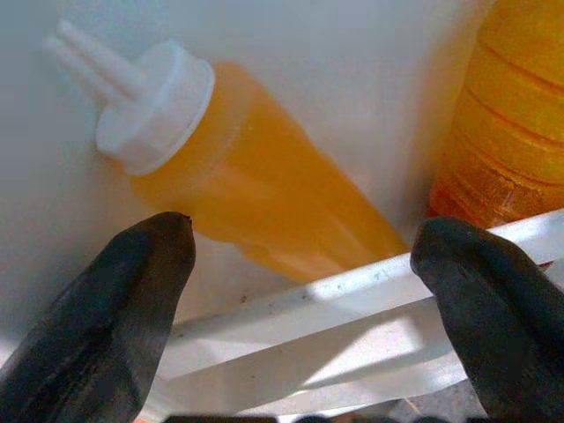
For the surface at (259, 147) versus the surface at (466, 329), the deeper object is the surface at (259, 147).
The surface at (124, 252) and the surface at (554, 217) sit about 12 centimeters from each other.
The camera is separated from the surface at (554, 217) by 11 centimeters.
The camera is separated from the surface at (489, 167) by 13 centimeters.
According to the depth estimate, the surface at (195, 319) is 10 centimeters from the camera.
